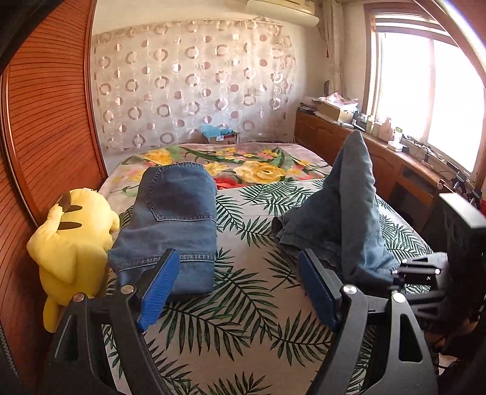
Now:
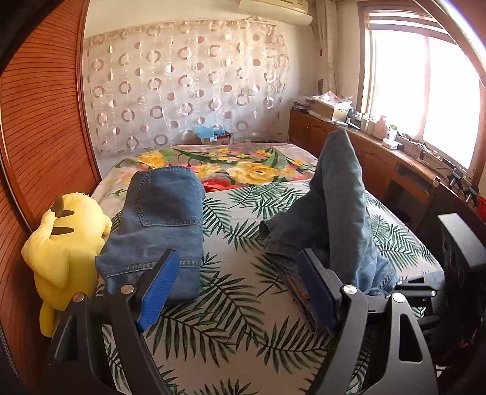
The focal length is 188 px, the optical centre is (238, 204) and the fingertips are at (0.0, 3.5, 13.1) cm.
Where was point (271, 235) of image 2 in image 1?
[286, 228]
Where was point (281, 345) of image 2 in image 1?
[294, 338]
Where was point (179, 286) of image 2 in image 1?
[193, 280]
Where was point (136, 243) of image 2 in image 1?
[149, 237]
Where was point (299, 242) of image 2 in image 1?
[312, 236]
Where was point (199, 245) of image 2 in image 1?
[213, 240]
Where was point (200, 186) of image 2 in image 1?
[213, 182]
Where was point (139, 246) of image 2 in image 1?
[153, 240]
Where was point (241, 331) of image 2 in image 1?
[255, 324]
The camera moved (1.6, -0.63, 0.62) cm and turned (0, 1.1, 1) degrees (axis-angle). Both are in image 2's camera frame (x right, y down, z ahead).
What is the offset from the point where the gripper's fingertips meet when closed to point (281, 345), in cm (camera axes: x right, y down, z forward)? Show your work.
Same point in image 1: (294, 338)
Lens distortion: too large to triangulate
Estimated depth ≈ 17.2 cm
Right of the camera ≈ 5.1 cm
Down from the camera ≈ 16.6 cm
Offset = (right, down, depth) − fingertips = (5.1, 16.6, 17.2) − (0.0, 3.5, 13.1) = (5.1, 13.1, 4.1) cm
Is that point where the fingertips would close? no
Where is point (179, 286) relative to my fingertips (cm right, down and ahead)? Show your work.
Same point in image 1: (193, 280)
Lens distortion: too large to triangulate
Estimated depth ≈ 20.4 cm
Right of the camera ≈ -7.1 cm
Down from the camera ≈ 9.9 cm
Offset = (right, down, depth) − fingertips = (-7.1, 9.9, 20.4) − (0.0, 3.5, 13.1) = (-7.1, 6.4, 7.3) cm
Is that point where the fingertips would close? no
